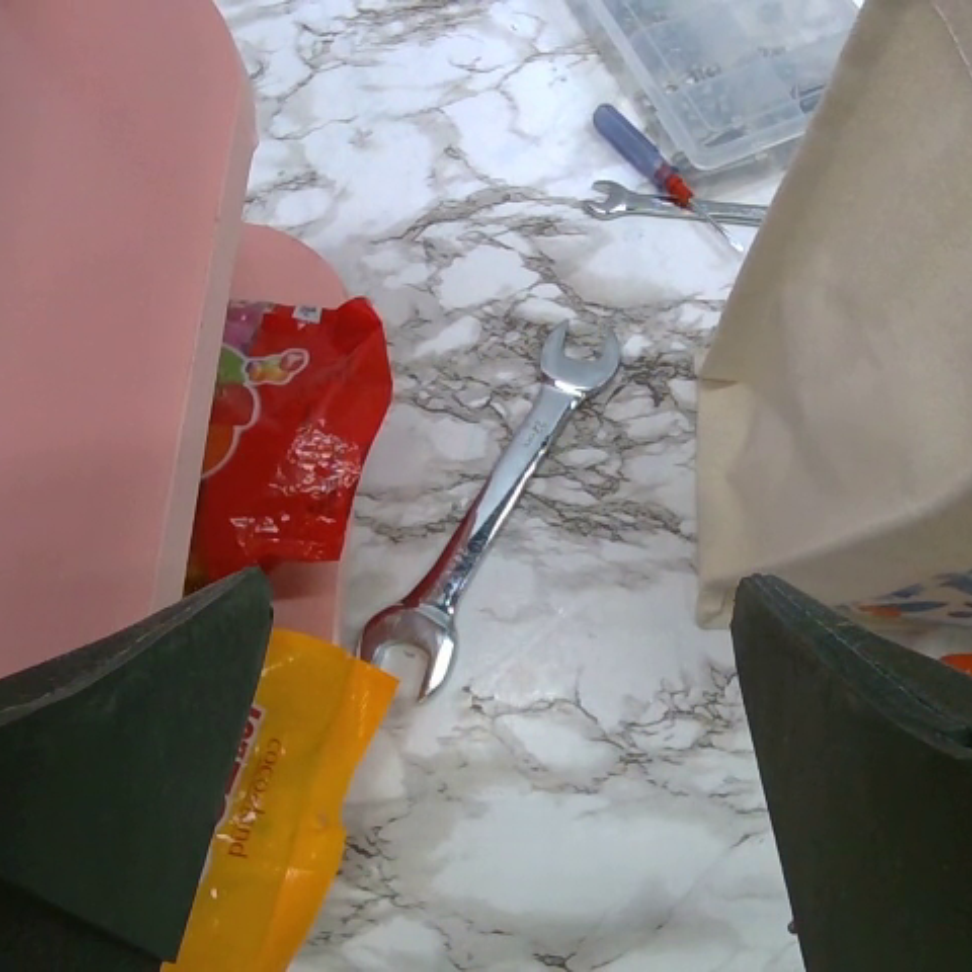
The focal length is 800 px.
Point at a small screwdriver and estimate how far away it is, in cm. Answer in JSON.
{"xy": [638, 152], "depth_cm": 47.7}
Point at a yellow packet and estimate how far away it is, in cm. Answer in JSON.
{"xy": [280, 792], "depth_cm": 30.0}
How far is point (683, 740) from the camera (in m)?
0.370
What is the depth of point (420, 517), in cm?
41.3
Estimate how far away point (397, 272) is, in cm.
46.5
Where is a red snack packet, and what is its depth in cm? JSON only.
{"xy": [292, 456], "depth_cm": 32.7}
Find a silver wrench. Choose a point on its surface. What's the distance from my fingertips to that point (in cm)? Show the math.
Where the fingertips would meet: at (503, 595), depth: about 14.9 cm
Silver wrench: at (495, 509), depth: about 41.0 cm
Forward = object depth - fingertip depth = 41.0 - 14.9 = 26.1 cm
Right of the fingertips: about -1.6 cm
Down from the fingertips: about -1.2 cm
Straight-line distance = sqrt(forward^2 + right^2 + down^2) = sqrt(26.1^2 + (-1.6)^2 + (-1.2)^2) = 26.2 cm
